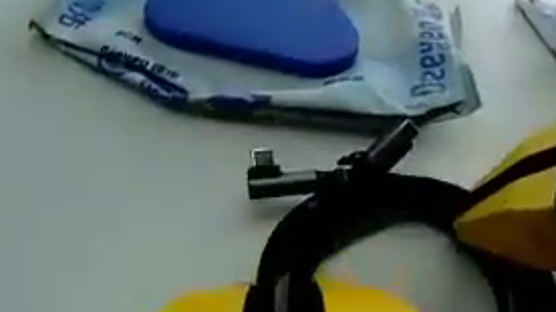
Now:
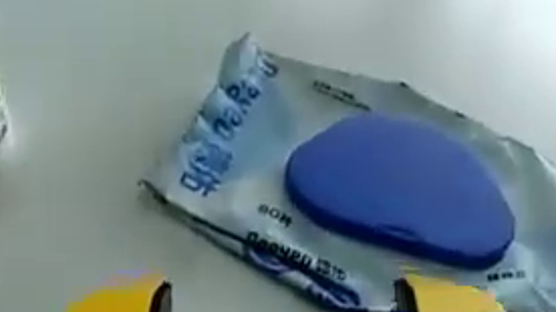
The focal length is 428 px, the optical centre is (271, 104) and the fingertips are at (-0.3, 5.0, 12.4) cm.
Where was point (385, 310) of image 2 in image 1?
[205, 98]
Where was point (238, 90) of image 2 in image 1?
out of view
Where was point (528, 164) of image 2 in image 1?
[389, 0]
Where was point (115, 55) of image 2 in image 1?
out of view
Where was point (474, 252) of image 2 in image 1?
[311, 59]
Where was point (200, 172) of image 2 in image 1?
[76, 13]
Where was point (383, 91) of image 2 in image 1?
out of view
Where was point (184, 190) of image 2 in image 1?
[61, 26]
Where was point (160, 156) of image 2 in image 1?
[49, 6]
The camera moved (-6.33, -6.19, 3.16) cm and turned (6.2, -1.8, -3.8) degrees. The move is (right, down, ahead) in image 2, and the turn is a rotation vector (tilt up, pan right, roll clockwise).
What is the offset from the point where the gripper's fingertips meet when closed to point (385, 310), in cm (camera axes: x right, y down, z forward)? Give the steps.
In image 1: (205, 98)
Lens distortion: too large to triangulate
Depth by eye ≈ 14.4 cm
Right of the camera ≈ 4.3 cm
Down from the camera ≈ 7.8 cm
From the fingertips = (right, down, depth) − fingertips = (4.3, 7.8, 14.4) − (-0.3, 5.0, 12.4) = (4.6, 2.8, 2.0) cm
Between the fingers? no
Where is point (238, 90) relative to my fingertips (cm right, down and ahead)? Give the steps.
In image 1: out of view, so can't triangulate
Depth by eye ≈ 21.1 cm
Right of the camera = (x − centre x) × depth / focal length = (238 − 271) × 21.1 / 428 = -1.6 cm
Down from the camera = (y − centre y) × depth / focal length = (90 − 104) × 21.1 / 428 = -0.7 cm
From the fingertips = (right, down, depth) − fingertips = (-1.6, -0.7, 21.1) − (-0.3, 5.0, 12.4) = (-1.3, -5.7, 8.7) cm
Between the fingers? no
